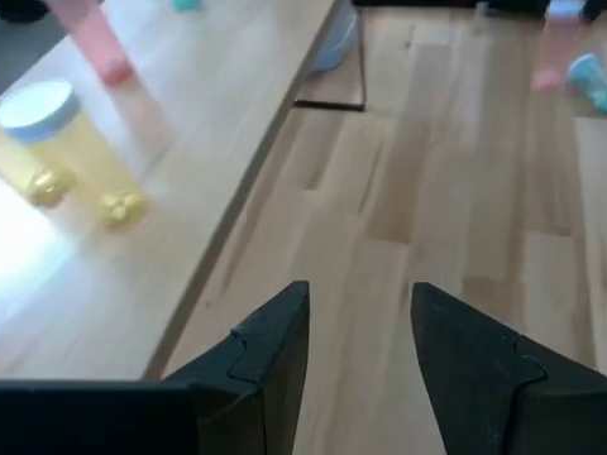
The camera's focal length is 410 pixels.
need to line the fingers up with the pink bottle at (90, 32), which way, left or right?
Left.

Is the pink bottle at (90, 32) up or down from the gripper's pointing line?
Up.

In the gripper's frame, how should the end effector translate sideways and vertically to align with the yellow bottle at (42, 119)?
Left by 10.9 cm, up by 4.4 cm.

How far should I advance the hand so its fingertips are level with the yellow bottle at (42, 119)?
About 4.7 cm.

